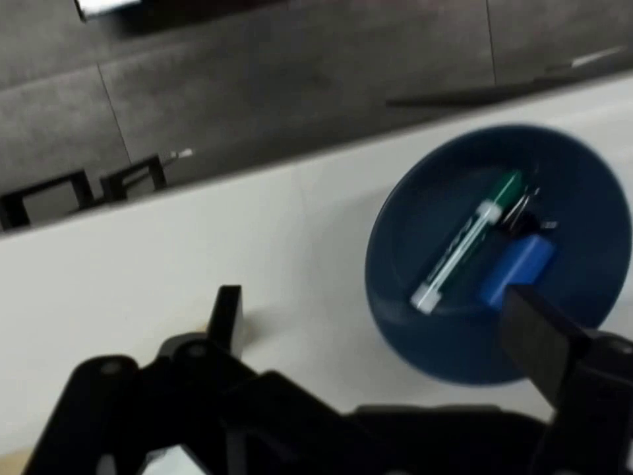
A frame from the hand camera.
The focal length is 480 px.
**distance from the spot at pixel (446, 70) to the marker at (460, 253)?
A) 95.3 centimetres B) 59.2 centimetres**
A

**depth from camera for the marker at (460, 253)
A) 36.5 centimetres B) 64.9 centimetres**
A

**Camera distance of the spot at pixel (335, 166)?
A) 22.5 centimetres B) 58.5 centimetres C) 36.3 centimetres D) 94.4 centimetres**
C

**How distant is the spot at pixel (242, 105) from the spot at pixel (252, 241)?
A) 12.8 centimetres B) 45.8 centimetres C) 86.6 centimetres D) 24.3 centimetres**
C

**the depth at the spot at pixel (252, 241)?
A) 37.0 centimetres B) 76.1 centimetres**
A

**Work out how far the spot at pixel (242, 105) is from the camera's viewpoint.
A) 230.0 centimetres B) 116.3 centimetres**
B

